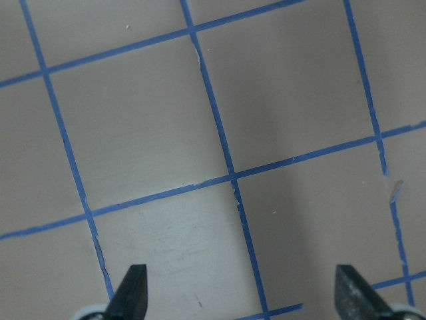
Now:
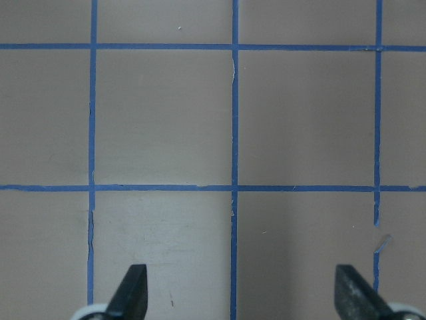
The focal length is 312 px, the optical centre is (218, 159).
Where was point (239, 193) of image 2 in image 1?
[238, 180]
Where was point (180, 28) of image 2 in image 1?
[128, 26]
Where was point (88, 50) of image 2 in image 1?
[41, 77]
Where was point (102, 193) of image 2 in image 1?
[101, 217]
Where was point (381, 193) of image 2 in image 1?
[383, 140]
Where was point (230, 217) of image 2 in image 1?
[236, 207]
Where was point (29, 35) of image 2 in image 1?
out of view
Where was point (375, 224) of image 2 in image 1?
[384, 174]
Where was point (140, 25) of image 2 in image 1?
[87, 34]
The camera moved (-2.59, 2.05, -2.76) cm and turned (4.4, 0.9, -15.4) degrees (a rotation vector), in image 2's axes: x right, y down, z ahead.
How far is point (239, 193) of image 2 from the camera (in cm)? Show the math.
Match in image 1: (238, 180)
Lens distortion: small
With the camera's turn undone = (238, 180) rotated by (-4.4, -0.9, 15.4) degrees = (224, 208)
Parallax in x = 224 - 239 = -15 px
Pixels from centre = 224 - 218 = 6 px
Depth = (focal length · move right - pixels from centre · move ahead) / parallax = (312 · (-2.59) - 6 · (-2.76)) / (-15) = (-808.08 - (-16.56)) / (-15) = -791.52 / (-15) = 52.8 cm
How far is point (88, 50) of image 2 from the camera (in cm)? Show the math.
Match in image 1: (41, 77)
Lens distortion: small
With the camera's turn undone = (41, 77) rotated by (-4.4, -0.9, 15.4) degrees = (63, 58)
Parallax in x = 63 - 88 = -25 px
Pixels from centre = 63 - 218 = -155 px
Depth = (focal length · move right - pixels from centre · move ahead) / parallax = (312 · (-2.59) - (-155) · (-2.76)) / (-25) = (-808.08 - 427.8) / (-25) = -1235.88 / (-25) = 49.4 cm
